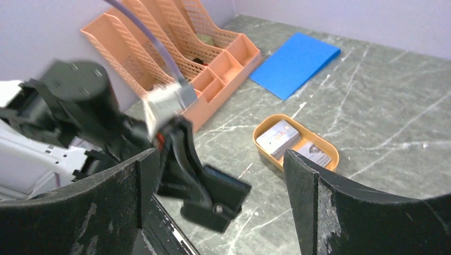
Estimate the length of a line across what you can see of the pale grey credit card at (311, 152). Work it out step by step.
True span: about 6.4 cm
Edges: (303, 146), (327, 165)
Span in the image = sqrt((327 - 303)^2 + (165 - 146)^2) = 31 px
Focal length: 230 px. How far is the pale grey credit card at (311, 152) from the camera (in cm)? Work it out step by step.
Depth = focal length * true span / span in the image = 230 * 6.4 / 31 = 47.5 cm
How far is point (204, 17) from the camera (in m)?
0.771
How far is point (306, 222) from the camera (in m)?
0.106
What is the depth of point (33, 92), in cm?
29.6
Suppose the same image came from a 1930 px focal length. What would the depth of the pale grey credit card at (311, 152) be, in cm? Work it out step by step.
Depth = focal length * true span / span in the image = 1930 * 6.4 / 31 = 398.5 cm
